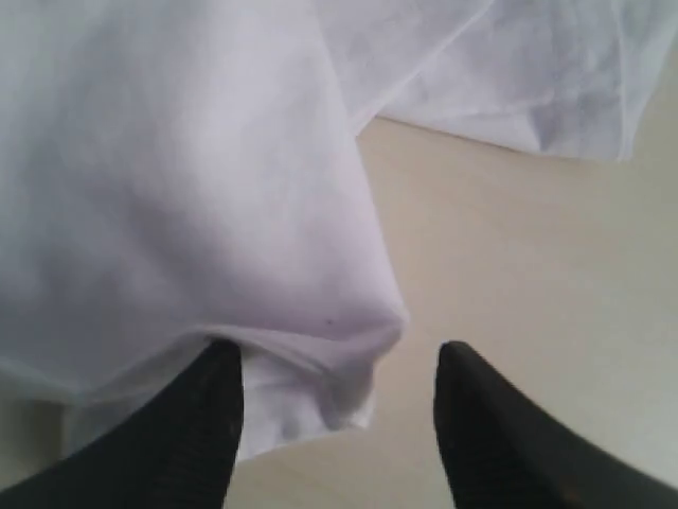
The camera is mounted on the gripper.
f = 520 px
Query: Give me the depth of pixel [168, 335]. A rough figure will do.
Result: Close to 6 inches.
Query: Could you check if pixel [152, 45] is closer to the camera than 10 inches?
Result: Yes.
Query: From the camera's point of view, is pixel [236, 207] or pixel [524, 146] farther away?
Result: Pixel [524, 146] sits farther back.
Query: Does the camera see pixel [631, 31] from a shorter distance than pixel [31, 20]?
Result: No.
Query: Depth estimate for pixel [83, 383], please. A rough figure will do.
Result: It's about 6 inches away.
